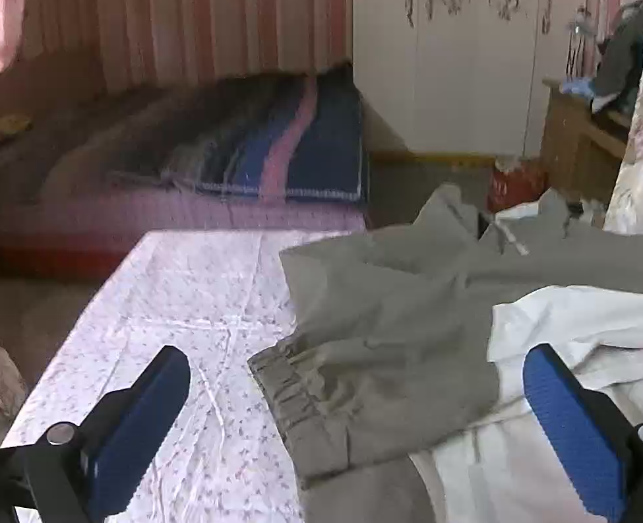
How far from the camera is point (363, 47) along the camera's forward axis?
2271mm

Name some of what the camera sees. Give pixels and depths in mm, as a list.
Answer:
- white sleeve [583,321]: 278 mm
- wooden desk [577,136]: 1557 mm
- blue striped blanket [254,143]: 1444 mm
- pink floral sheet [193,314]: 409 mm
- red bag [510,185]: 1914 mm
- white wardrobe [456,31]: 2139 mm

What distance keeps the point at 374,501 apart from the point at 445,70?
2582 millimetres

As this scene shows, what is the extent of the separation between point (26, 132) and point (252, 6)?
1871mm

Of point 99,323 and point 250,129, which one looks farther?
point 250,129

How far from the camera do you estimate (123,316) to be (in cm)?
40.9

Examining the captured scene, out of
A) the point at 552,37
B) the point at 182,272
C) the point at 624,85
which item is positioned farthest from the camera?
the point at 552,37

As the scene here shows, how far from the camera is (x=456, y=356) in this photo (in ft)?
0.891

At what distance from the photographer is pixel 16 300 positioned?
4.985 feet

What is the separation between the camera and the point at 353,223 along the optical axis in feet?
4.282

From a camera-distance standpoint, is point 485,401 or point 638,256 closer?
point 485,401

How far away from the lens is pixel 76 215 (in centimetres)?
138.7

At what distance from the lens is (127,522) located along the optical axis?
22.0cm

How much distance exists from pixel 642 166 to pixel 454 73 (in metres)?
2.094

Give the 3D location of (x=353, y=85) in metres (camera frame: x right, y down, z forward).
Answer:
(0.193, -1.111, 2.407)

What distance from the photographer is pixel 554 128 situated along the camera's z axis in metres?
1.796

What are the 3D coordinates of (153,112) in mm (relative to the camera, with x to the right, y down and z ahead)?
(-946, -810, 2028)

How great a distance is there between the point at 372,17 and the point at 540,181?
4.583ft
